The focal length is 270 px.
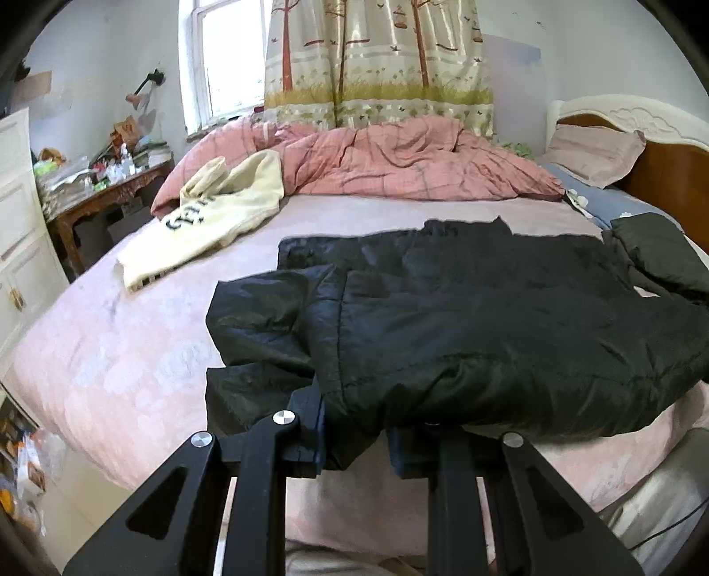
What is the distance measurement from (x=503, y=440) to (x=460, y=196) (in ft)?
2.233

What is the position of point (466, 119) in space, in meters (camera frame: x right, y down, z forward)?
(0.590, -0.901, 1.093)

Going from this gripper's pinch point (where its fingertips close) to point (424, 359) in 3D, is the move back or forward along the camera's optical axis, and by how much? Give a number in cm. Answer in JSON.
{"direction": "back", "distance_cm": 3.8}

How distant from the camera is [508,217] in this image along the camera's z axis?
0.553m

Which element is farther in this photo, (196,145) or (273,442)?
(196,145)

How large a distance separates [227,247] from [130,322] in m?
0.250

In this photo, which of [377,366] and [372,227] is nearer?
[377,366]

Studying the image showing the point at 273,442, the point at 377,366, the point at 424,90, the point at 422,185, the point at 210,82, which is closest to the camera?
the point at 273,442

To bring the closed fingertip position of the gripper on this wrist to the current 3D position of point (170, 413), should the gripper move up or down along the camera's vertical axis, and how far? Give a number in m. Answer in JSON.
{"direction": "down", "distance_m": 0.077}

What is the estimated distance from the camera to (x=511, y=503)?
1.71 inches

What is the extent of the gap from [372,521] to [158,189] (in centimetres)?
185.9

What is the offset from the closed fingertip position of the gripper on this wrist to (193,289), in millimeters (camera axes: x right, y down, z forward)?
(-251, -43, 252)

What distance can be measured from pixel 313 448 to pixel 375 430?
0.086 ft

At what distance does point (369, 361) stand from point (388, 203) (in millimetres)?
617

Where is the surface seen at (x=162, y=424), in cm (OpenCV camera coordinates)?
(-17.6, 12.1, 18.7)

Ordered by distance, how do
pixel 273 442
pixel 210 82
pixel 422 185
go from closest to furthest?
pixel 273 442
pixel 422 185
pixel 210 82

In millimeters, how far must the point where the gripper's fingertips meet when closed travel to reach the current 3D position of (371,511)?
109

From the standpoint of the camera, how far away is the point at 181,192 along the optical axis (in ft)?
1.807

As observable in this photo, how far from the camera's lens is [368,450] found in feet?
0.579

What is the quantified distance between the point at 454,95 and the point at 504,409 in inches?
57.65

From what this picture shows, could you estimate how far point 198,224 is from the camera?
50.5cm

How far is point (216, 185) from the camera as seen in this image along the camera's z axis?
23.50 inches

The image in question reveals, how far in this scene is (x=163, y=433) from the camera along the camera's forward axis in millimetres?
179

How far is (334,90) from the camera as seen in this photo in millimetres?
1048

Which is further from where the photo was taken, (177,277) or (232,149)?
(232,149)

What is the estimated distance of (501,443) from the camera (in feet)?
0.206

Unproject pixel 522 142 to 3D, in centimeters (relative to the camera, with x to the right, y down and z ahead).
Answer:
(99.9, -89.2, 116.8)
